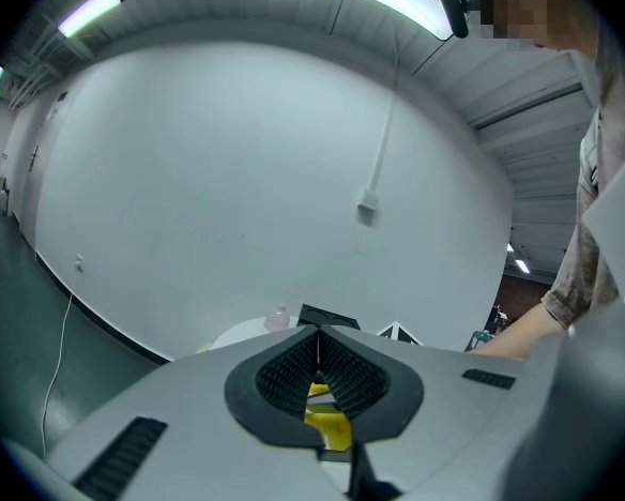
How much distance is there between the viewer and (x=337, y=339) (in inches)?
3.35

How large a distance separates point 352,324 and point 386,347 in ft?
1.585

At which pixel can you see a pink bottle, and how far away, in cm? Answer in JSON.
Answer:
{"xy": [280, 319], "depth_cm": 46.4}

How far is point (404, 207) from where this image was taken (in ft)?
2.742

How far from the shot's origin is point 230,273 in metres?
0.711

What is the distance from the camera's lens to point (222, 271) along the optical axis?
2.304 ft

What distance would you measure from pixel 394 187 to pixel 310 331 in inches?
37.16

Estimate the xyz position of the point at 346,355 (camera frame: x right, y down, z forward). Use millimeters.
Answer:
(17, 55, 74)

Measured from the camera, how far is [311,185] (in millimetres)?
735

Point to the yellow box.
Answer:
[326, 428]

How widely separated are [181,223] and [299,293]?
2.207 ft

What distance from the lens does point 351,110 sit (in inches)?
28.49

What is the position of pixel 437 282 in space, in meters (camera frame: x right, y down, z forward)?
(0.871, 0.227, 0.948)

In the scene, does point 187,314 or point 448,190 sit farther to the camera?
point 448,190

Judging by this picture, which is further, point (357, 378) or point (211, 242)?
point (211, 242)

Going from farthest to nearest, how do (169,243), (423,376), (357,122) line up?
1. (357,122)
2. (169,243)
3. (423,376)

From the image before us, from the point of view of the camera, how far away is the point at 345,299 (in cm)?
82.6

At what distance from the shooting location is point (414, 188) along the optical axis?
839 millimetres

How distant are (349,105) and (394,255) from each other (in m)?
0.912
